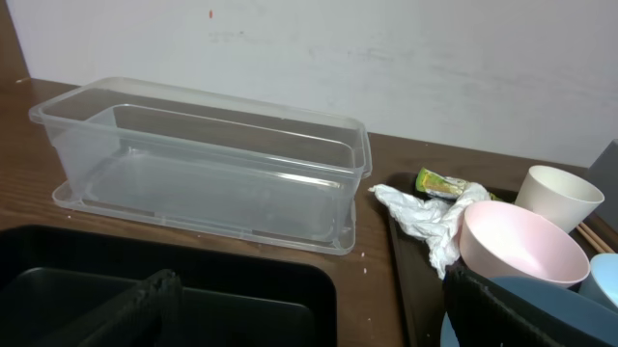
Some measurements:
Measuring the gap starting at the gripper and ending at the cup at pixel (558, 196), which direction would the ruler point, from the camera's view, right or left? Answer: right
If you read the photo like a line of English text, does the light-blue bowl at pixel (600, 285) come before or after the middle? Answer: after
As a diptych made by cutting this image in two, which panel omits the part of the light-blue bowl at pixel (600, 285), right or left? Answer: left
